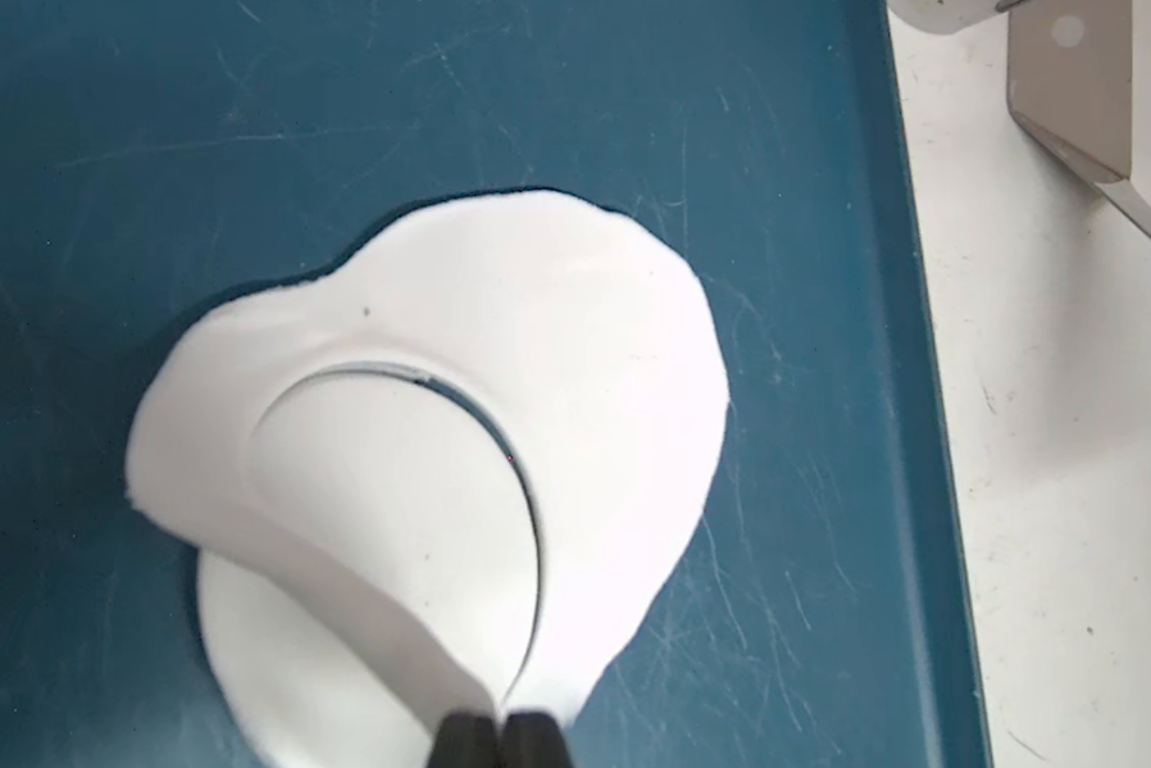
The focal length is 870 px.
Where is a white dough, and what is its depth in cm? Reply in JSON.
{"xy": [349, 500], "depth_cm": 14.8}
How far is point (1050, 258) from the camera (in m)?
0.276
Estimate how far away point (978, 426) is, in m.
0.247
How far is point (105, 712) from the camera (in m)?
0.129
